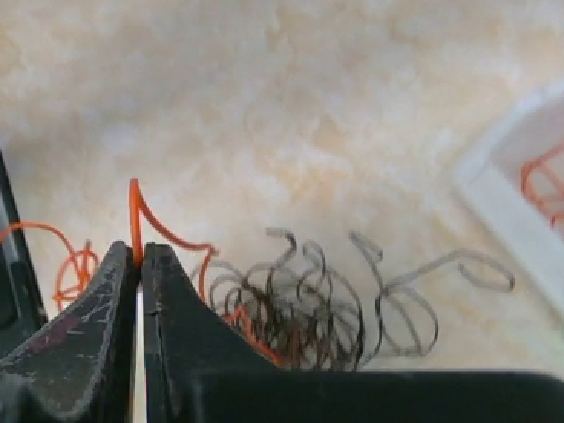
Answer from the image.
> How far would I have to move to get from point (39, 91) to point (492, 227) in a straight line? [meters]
0.379 m.
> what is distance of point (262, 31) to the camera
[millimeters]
565 mm.
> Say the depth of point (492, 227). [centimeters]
43.5 cm.
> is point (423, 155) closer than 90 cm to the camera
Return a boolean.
True
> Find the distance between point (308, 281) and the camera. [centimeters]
45.7 cm.
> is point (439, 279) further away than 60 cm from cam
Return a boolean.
False
